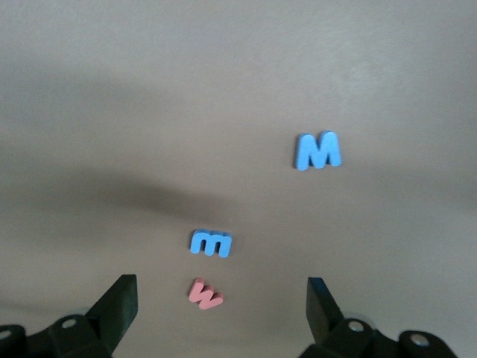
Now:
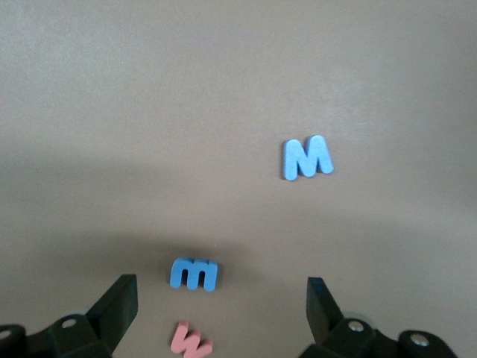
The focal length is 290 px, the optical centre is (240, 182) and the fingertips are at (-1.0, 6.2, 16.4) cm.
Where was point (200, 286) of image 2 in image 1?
[216, 253]
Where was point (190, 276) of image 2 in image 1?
[208, 245]
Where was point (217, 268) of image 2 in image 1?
[231, 240]
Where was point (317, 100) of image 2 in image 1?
[332, 98]
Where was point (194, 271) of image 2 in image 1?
[211, 241]
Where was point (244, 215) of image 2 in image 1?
[257, 198]
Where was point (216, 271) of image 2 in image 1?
[230, 242]
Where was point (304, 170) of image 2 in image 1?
[315, 162]
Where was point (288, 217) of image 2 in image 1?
[296, 201]
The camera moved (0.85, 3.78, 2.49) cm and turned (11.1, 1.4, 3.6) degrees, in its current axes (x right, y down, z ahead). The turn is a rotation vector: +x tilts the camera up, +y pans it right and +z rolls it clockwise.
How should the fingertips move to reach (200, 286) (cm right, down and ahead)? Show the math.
Same point in image 1: (216, 253)
Lens distortion: small
Corrected for the turn = (216, 253) rotated by (-11.1, -1.4, -3.6) degrees = (214, 318)
Parallax in y = 318 - 286 = 32 px
Pixels from centre = 318 - 182 = 136 px
Depth = (focal length × move down - pixels from centre × move ahead) / parallax = (290 × 3.78 - 136 × 2.49) / 32 = (1096.2 - 338.64) / 32 = 757.56 / 32 = 23.7 cm
Right of the camera = (x - centre x) × depth / focal length = (200 - 240) × 23.7 / 290 = -3.3 cm
Down from the camera = (y - centre y) × depth / focal length = (286 - 182) × 23.7 / 290 = 8.5 cm
Offset = (right, down, depth) - fingertips = (-3.3, 8.5, 23.7) - (-1.0, 6.2, 16.4) = (-2.3, 2.3, 7.3) cm
Between the fingers? no
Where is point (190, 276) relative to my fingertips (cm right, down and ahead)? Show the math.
Same point in image 1: (208, 245)
Lens distortion: small
Corrected for the turn = (208, 245) rotated by (-11.1, -1.4, -3.6) degrees = (205, 310)
Parallax in y = 310 - 276 = 34 px
Pixels from centre = 310 - 182 = 128 px
Depth = (focal length × move down - pixels from centre × move ahead) / parallax = (290 × 3.78 - 128 × 2.49) / 34 = (1096.2 - 318.72) / 34 = 777.48 / 34 = 22.9 cm
Right of the camera = (x - centre x) × depth / focal length = (190 - 240) × 22.9 / 290 = -3.9 cm
Down from the camera = (y - centre y) × depth / focal length = (276 - 182) × 22.9 / 290 = 7.4 cm
Offset = (right, down, depth) - fingertips = (-3.9, 7.4, 22.9) - (-1.0, 6.2, 16.4) = (-2.9, 1.2, 6.5) cm
Between the fingers? no
